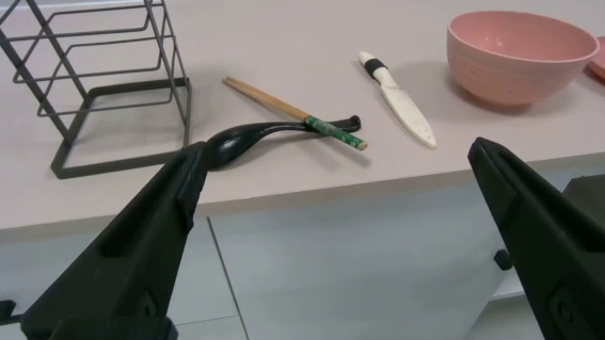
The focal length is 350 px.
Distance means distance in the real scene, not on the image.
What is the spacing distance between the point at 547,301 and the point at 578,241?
0.017 m

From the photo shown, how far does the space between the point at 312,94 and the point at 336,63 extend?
0.091 meters

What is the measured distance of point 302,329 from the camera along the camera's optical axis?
0.505 m

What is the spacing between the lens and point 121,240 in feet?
0.285

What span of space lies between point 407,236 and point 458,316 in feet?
0.939

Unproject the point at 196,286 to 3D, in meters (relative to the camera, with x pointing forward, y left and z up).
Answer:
(0.393, 0.117, -0.129)

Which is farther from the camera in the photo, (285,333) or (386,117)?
(285,333)

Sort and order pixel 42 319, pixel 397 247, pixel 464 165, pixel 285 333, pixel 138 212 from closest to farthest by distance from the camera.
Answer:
pixel 42 319, pixel 138 212, pixel 464 165, pixel 397 247, pixel 285 333

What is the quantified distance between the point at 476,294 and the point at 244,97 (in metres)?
0.443

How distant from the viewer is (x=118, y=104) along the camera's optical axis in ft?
1.367

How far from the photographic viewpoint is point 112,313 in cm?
6.6

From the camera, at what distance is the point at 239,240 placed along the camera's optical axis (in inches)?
13.63

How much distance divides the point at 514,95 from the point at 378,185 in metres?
0.180

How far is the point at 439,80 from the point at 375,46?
130 millimetres

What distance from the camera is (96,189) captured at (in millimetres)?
313

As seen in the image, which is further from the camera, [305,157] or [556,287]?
[305,157]

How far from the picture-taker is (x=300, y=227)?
0.346 metres

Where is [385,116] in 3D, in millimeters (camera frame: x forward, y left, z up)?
(378, -90, 58)

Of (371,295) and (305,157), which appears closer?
(305,157)

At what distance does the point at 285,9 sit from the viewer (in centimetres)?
66.7

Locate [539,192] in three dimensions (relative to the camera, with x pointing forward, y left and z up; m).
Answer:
(0.095, -0.067, -0.006)

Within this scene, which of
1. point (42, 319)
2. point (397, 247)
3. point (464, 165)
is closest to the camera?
point (42, 319)

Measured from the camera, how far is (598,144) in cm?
33.1
